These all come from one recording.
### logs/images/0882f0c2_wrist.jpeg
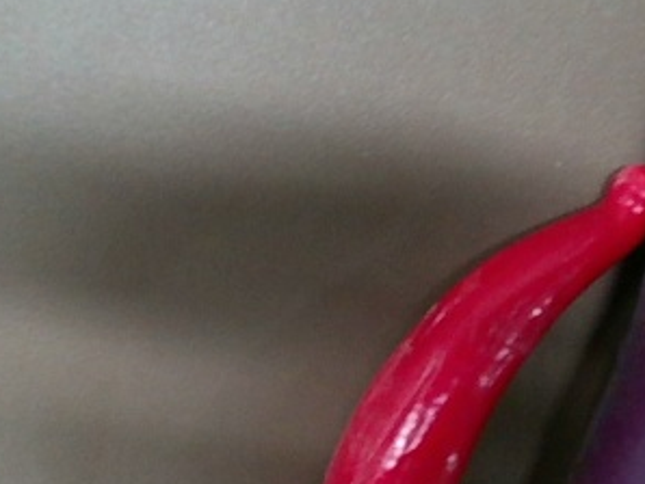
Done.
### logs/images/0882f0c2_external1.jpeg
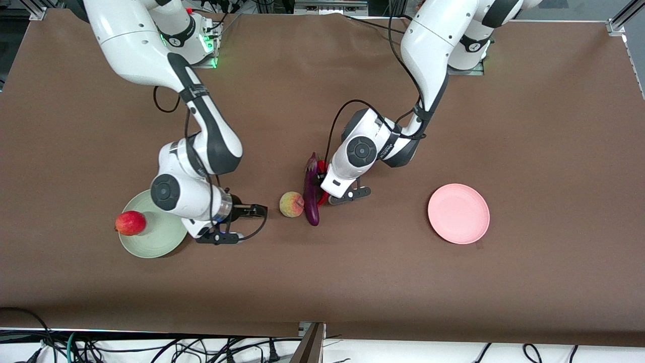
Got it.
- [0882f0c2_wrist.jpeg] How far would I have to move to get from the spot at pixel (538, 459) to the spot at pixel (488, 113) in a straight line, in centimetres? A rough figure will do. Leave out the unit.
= 7
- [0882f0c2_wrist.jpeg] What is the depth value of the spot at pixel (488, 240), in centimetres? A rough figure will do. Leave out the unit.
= 16
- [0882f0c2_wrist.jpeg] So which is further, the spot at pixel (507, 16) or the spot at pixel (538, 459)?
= spot at pixel (538, 459)
